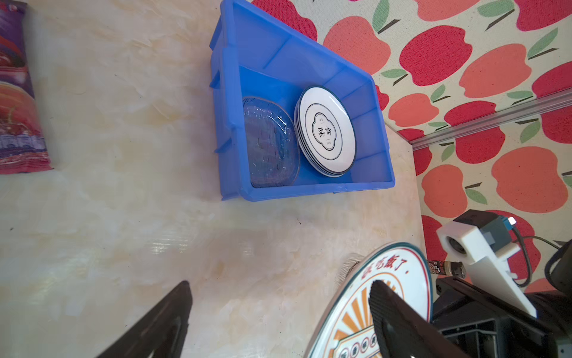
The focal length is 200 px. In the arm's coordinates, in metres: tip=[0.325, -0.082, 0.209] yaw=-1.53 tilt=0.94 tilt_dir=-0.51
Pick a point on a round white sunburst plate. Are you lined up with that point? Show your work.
Round white sunburst plate: at (344, 337)
Going straight down, the gripper lands at: (185, 260)
Gap right in the image ≈ 0.075 m
Gap up in the image ≈ -0.041 m
Image right, in the arm's axes = (cos(yaw), sin(yaw)) = (cos(-1.53), sin(-1.53)) = (0.041, -0.999)
Image up, in the arm's axes = (-sin(yaw), cos(yaw)) = (0.999, 0.041)
Move = gap right × image right + gap up × image up = 0.075 × (0.041, -0.999) + (-0.041) × (0.999, 0.041) = (-0.038, -0.077) m
New position = tip + move = (0.325, -0.082) + (-0.038, -0.077) = (0.287, -0.159) m
Distance to move = √((-0.038)² + (-0.077)²) = 0.086 m
Lined up (within 0.02 m)? 0.086 ≥ 0.02, so no
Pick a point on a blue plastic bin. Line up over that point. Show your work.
Blue plastic bin: at (267, 61)
Going straight down, the gripper lands at: (185, 260)
Gap right in the image ≈ 0.087 m
Gap up in the image ≈ 0.307 m
Image right, in the arm's axes = (cos(yaw), sin(yaw)) = (cos(-1.53), sin(-1.53)) = (0.041, -0.999)
Image up, in the arm's axes = (-sin(yaw), cos(yaw)) = (0.999, 0.041)
Move = gap right × image right + gap up × image up = 0.087 × (0.041, -0.999) + 0.307 × (0.999, 0.041) = (0.310, -0.074) m
New position = tip + move = (0.325, -0.082) + (0.310, -0.074) = (0.635, -0.156) m
Distance to move = √(0.310² + (-0.074)²) = 0.319 m
Lined up before moving (within 0.02 m)? 0.319 ≥ 0.02, so no
